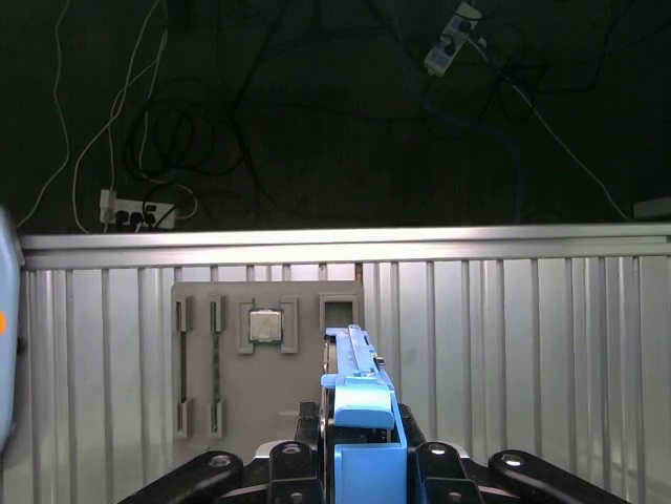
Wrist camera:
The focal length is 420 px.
Of the two, point (403,85) and point (455,269), which is closest to the camera?
Answer: Point (455,269).
How much more distant than point (302,488) is point (409,280)?
Answer: 14.4 inches.
Depth ordering question: point (458,229) in front of point (293,95) relative to the camera?
Answer: Yes.
What is the distance between the camera and point (373,335)?
Answer: 17.9 inches.
Point (409,280) and point (373,335): distance?
Answer: 2.8 inches.
What is the distance between point (455,269) and point (302,488), measured point to point?
Answer: 15.6 inches.
Length of the straight line joining point (458,229) and point (403,85)?
Answer: 37.9 inches.
